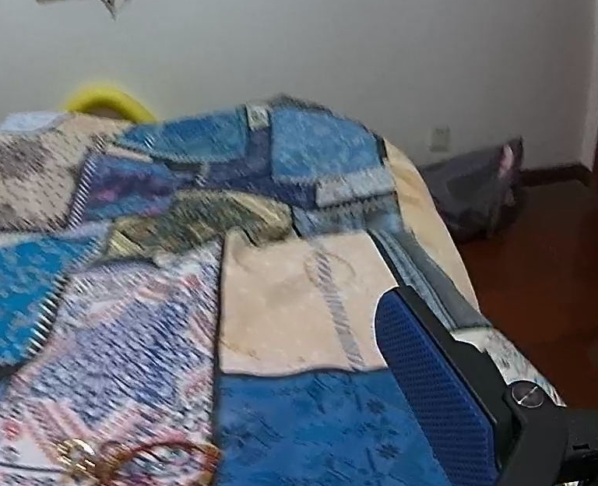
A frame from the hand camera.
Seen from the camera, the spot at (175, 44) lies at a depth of 145.4 centimeters.
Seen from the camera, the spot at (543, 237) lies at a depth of 171.3 centimeters.
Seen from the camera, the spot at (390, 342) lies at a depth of 11.8 centimeters.
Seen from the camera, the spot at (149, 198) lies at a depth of 78.9 centimeters.
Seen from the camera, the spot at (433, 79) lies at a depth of 169.7 centimeters.
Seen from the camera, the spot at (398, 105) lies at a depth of 172.2 centimeters.
